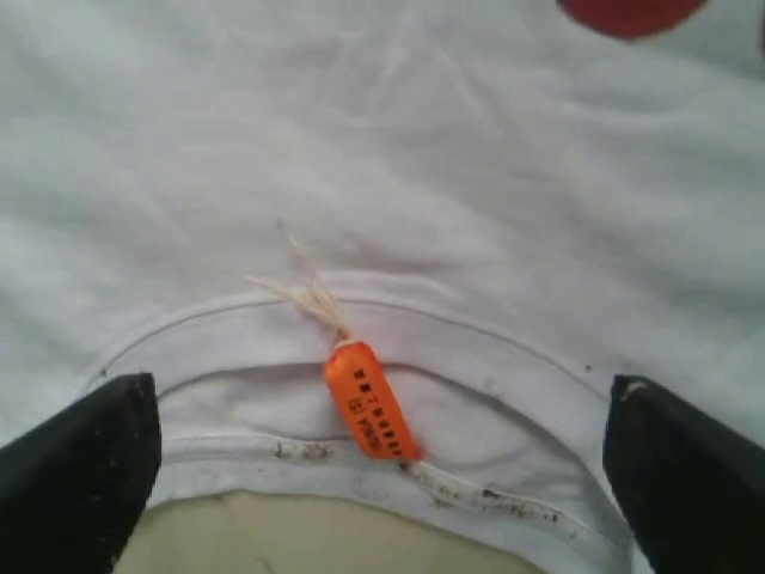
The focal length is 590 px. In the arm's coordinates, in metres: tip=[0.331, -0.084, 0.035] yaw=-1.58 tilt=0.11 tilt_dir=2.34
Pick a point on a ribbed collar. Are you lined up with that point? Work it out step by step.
Ribbed collar: pixel (239, 337)
Where the gripper would land: (399, 305)
Gap right in the image ≈ -0.046 m
Gap up in the image ≈ -0.012 m
Image right, in the arm's axes = (cos(yaw), sin(yaw)) = (cos(-1.58), sin(-1.58)) = (-0.009, -1.000)
Image up, in the arm's axes = (-sin(yaw), cos(yaw)) = (1.000, -0.009)
Move = gap right × image right + gap up × image up = -0.046 × (-0.009, -1.000) + (-0.012) × (1.000, -0.009) = (-0.012, 0.046) m
New position = tip + move = (0.331, -0.084) + (-0.012, 0.046) = (0.319, -0.038) m
Length of the move = √((-0.012)² + 0.046²) = 0.048 m
Lined up (within 0.02 m)? 0.048 ≥ 0.02, so no
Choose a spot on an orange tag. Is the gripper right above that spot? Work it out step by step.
Orange tag: pixel (373, 401)
Where the gripper would land: (399, 305)
Gap right in the image ≈ -0.006 m
Gap up in the image ≈ -0.021 m
Image right, in the arm's axes = (cos(yaw), sin(yaw)) = (cos(-1.58), sin(-1.58)) = (-0.009, -1.000)
Image up, in the arm's axes = (-sin(yaw), cos(yaw)) = (1.000, -0.009)
Move = gap right × image right + gap up × image up = -0.006 × (-0.009, -1.000) + (-0.021) × (1.000, -0.009) = (-0.021, 0.006) m
New position = tip + move = (0.331, -0.084) + (-0.021, 0.006) = (0.310, -0.078) m
Length of the move = √((-0.021)² + 0.006²) = 0.022 m
Lined up (within 0.02 m)? 0.022 ≥ 0.02, so no
